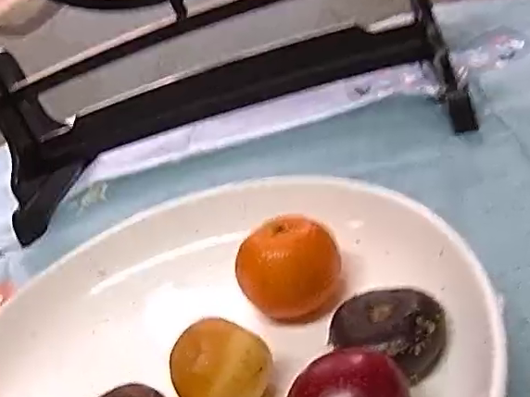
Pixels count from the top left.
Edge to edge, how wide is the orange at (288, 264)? Something like 4.4 cm.
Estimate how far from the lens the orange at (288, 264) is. 22.8 cm or so.
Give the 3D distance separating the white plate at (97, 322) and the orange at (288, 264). About 12.3 cm, straight-line.
